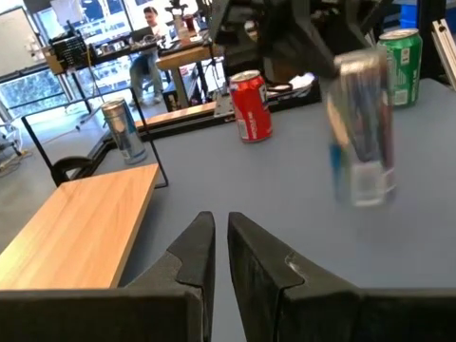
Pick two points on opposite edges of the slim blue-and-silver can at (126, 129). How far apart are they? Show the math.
Actual size ≈ 5.2 cm
Endpoints: (112, 136), (135, 126)
Size in the image = sqrt((135 - 112)^2 + (136 - 126)^2) = 25 px
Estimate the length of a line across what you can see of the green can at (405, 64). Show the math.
Actual size ≈ 13.0 cm
Endpoints: (397, 29), (414, 102)
Size in the image = sqrt((414 - 397)^2 + (102 - 29)^2) = 75 px
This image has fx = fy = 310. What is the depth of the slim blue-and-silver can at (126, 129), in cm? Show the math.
Depth = focal length * actual size / size in the image = 310 * 5.2 / 25 = 64.5 cm
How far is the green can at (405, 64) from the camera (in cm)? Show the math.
Depth = focal length * actual size / size in the image = 310 * 13.0 / 75 = 53.7 cm
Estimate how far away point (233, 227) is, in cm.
9.3
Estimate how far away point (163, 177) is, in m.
0.562
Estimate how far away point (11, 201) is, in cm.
276.1
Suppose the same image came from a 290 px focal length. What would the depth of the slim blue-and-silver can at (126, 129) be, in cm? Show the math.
Depth = focal length * actual size / size in the image = 290 * 5.2 / 25 = 60.3 cm
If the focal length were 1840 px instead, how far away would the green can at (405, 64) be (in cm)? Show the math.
Depth = focal length * actual size / size in the image = 1840 * 13.0 / 75 = 318.9 cm
